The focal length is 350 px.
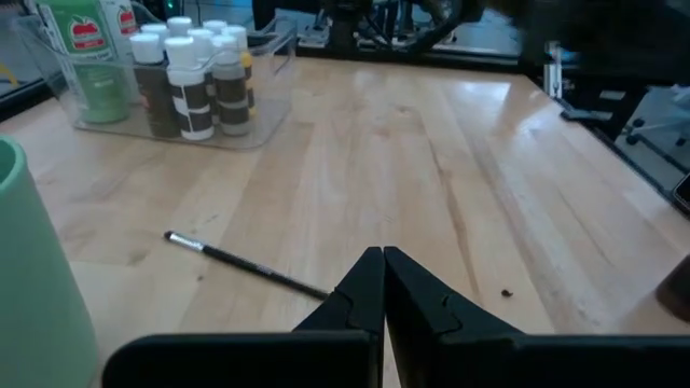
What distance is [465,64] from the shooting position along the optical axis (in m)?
0.652

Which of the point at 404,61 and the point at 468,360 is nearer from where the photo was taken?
the point at 468,360

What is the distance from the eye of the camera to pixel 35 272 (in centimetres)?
12.6

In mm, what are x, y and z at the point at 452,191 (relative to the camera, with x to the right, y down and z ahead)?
(100, -6, 336)

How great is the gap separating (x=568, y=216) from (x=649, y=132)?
2.699 metres

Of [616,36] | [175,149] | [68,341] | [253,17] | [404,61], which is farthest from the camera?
[253,17]

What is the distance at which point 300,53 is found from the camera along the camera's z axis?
2.131ft

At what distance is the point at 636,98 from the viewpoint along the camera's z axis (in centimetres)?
64.8

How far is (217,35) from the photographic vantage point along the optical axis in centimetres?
35.0

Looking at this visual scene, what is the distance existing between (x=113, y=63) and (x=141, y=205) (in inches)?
6.13

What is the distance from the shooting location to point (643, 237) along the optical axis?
0.972 feet

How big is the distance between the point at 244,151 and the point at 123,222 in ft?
0.450

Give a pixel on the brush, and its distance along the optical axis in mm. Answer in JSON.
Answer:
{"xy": [246, 267], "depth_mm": 243}

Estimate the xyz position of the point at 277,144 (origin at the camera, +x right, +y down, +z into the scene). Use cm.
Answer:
(-7.8, -5.8, 38.6)

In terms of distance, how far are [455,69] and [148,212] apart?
1.887 ft

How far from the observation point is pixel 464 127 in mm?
452

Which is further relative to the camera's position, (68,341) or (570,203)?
(570,203)

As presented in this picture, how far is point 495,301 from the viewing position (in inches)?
9.25
